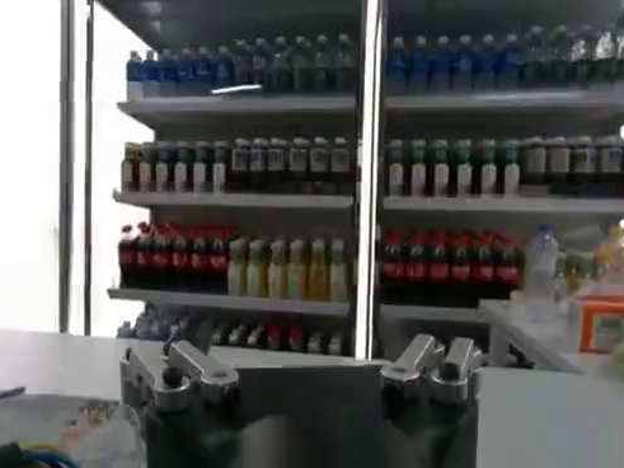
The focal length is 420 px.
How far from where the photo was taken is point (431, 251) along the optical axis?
1413 millimetres

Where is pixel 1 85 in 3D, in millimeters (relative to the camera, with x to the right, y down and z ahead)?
(-1747, -834, 2262)

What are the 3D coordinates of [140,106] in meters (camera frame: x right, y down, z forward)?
(-0.644, -0.478, 1.545)

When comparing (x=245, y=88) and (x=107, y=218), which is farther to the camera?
(x=107, y=218)

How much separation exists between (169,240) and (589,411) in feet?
4.351

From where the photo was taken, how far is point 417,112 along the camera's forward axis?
1.424 meters

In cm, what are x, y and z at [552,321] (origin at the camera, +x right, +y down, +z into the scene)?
(54.7, 19.9, 98.5)

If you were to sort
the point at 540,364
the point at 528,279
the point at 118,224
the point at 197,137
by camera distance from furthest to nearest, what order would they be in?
the point at 118,224, the point at 197,137, the point at 528,279, the point at 540,364

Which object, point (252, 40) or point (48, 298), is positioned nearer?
point (252, 40)

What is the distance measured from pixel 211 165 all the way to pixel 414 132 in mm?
756

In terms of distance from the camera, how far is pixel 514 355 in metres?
1.393

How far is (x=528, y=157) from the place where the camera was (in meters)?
1.403

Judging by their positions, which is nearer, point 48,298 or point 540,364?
point 540,364

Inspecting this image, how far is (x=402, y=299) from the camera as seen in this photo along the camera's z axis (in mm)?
1411

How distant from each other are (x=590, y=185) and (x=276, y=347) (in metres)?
1.153

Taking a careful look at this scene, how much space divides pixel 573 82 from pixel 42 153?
2490mm

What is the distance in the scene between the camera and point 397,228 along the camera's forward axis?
1.692 m

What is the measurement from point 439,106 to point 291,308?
821 millimetres

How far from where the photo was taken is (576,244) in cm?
165.4

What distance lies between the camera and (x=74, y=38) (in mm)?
2174

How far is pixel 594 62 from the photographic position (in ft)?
4.584

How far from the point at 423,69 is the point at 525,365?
3.369ft

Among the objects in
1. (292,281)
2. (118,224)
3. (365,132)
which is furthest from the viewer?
(118,224)
